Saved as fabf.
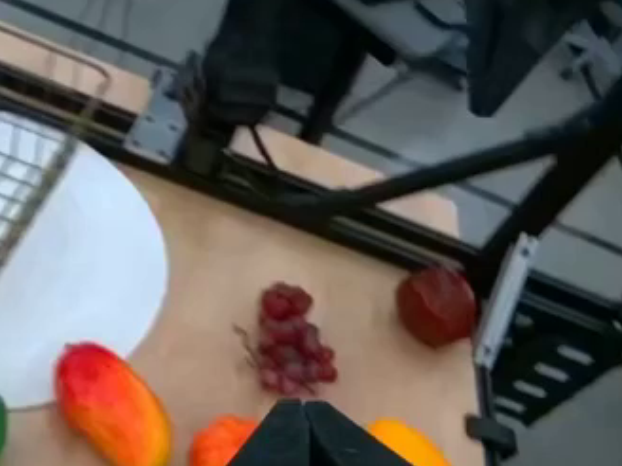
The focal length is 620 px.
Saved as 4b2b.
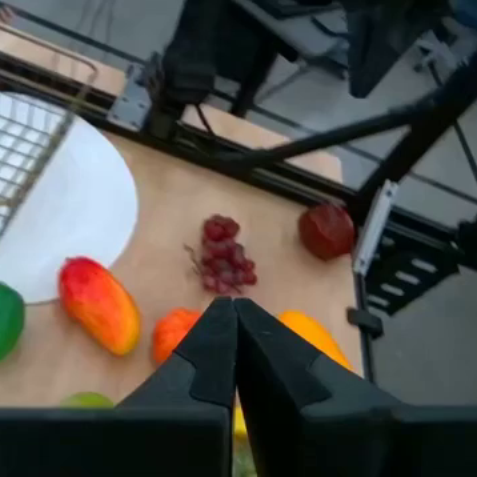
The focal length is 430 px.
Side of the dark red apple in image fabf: right.
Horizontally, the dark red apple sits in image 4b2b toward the right.
